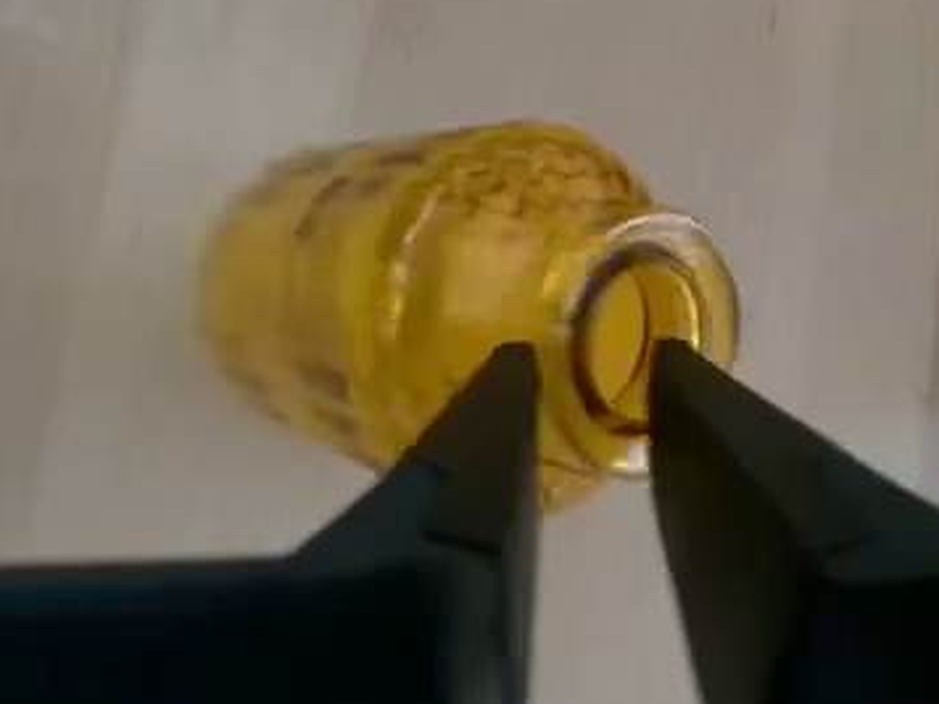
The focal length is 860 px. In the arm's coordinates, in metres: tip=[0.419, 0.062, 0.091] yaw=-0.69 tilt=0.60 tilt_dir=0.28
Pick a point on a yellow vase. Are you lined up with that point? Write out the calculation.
Yellow vase: pixel (410, 249)
Where the gripper would land if lowered straight down: (589, 394)
Offset right in the picture ≈ -0.018 m
Offset up in the picture ≈ 0.020 m
Picture right, in the arm's axes = (cos(yaw), sin(yaw)) = (cos(-0.69), sin(-0.69)) = (0.771, -0.637)
Picture up, in the arm's axes = (-sin(yaw), cos(yaw)) = (0.637, 0.771)
Move = offset right × picture right + offset up × picture up = -0.018 × (0.771, -0.637) + 0.020 × (0.637, 0.771) = (-0.001, 0.027) m
New position = tip + move = (0.419, 0.062) + (-0.001, 0.027) = (0.418, 0.089) m
Distance to move = √((-0.001)² + 0.027²) = 0.027 m
Lined up (within 0.02 m)? 0.027 ≥ 0.02, so no
